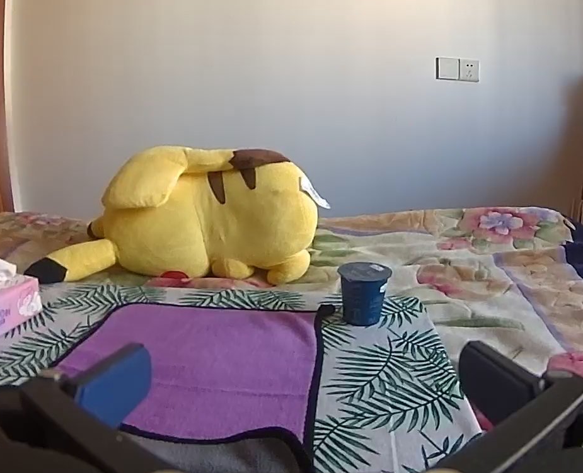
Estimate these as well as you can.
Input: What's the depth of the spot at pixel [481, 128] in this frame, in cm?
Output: Approx. 165.9 cm
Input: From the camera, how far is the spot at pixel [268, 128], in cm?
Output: Approx. 174.7 cm
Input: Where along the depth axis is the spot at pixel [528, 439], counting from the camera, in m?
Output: Approx. 0.062 m
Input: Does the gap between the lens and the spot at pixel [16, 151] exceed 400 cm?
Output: No
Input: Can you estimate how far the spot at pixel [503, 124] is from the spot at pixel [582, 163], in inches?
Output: Approx. 15.7 in
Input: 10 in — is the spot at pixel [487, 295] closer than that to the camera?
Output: No
